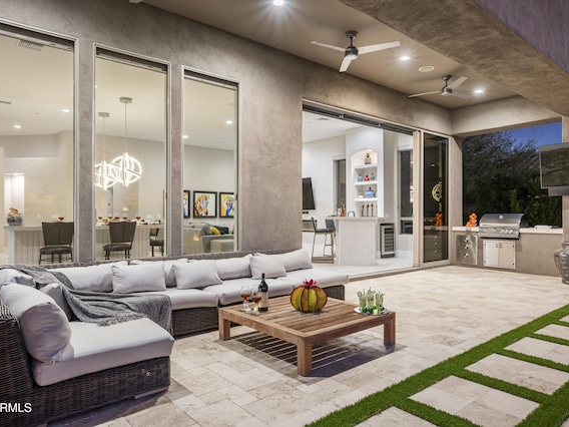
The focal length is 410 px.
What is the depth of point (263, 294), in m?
3.69
